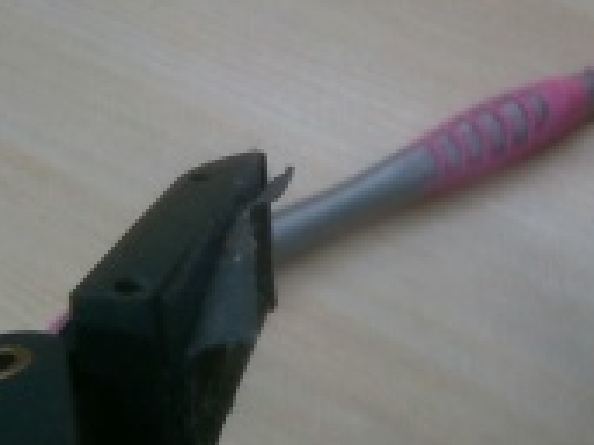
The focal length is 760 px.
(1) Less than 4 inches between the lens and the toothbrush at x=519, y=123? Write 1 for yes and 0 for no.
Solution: 0
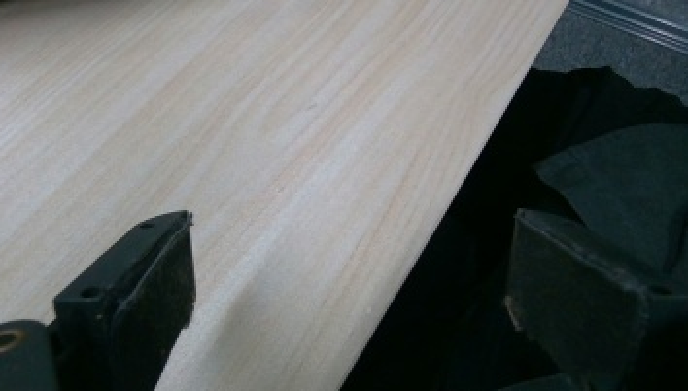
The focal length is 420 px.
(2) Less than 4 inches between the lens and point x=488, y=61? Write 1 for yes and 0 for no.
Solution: 0
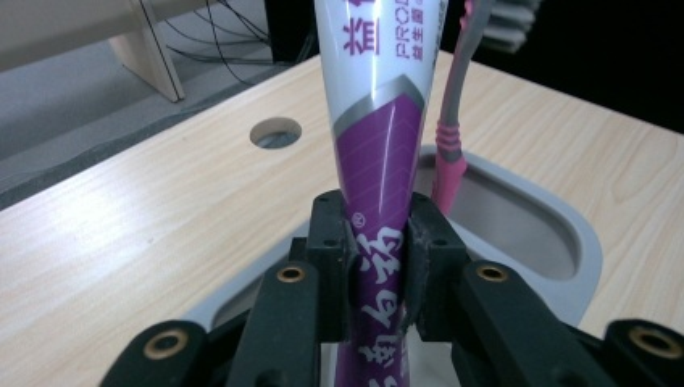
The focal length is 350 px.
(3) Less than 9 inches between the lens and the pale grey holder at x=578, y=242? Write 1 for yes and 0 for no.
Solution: 1
